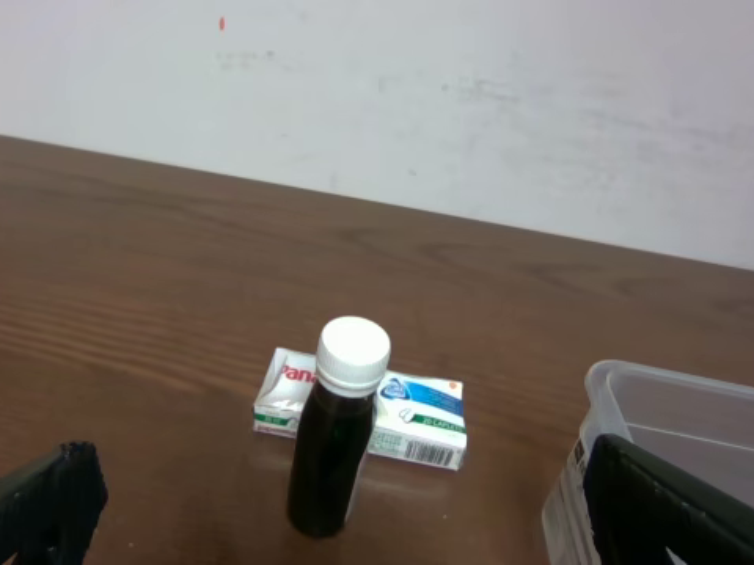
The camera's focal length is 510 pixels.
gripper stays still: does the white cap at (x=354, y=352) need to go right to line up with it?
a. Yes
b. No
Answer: b
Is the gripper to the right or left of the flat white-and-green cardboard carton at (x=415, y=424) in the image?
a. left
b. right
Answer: a
